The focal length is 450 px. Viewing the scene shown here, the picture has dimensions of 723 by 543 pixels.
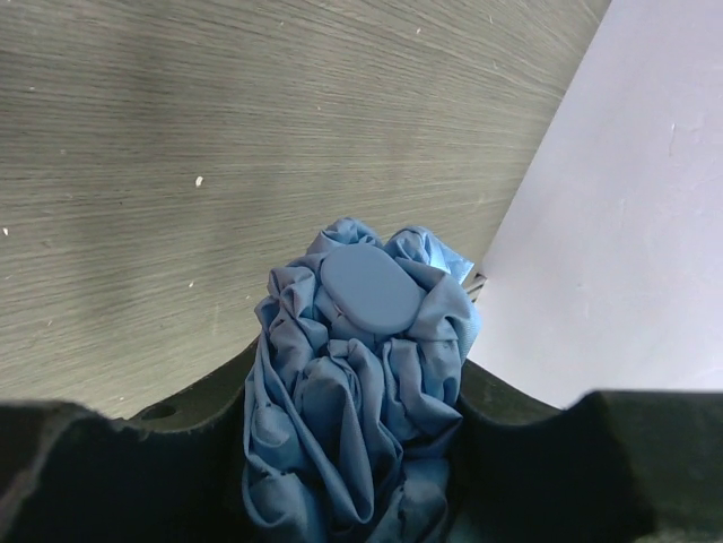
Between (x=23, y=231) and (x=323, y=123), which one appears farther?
(x=323, y=123)

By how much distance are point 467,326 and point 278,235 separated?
8.53 inches

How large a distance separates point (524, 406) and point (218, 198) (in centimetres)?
19.6

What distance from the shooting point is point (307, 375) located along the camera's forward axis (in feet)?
0.25

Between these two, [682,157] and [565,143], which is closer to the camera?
[682,157]

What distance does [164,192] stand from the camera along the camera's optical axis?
0.670ft

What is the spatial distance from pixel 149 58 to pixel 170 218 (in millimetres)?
73

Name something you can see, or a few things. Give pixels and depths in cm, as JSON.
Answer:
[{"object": "cap", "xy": [371, 289], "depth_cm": 8.2}, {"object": "fabric", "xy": [351, 385], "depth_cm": 7.3}]

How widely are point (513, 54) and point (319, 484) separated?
429 millimetres

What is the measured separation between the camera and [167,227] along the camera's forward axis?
0.22 metres

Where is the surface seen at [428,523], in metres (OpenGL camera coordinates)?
(0.011, -0.040, -0.070)

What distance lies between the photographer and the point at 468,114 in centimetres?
39.3

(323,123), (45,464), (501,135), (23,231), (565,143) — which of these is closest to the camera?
(45,464)

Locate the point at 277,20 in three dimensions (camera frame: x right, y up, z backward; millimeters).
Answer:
(-39, 117, -203)

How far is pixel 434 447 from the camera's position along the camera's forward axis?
3.29 inches

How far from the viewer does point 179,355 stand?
270 mm

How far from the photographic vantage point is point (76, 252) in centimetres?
18.7

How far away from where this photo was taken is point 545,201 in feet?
2.10
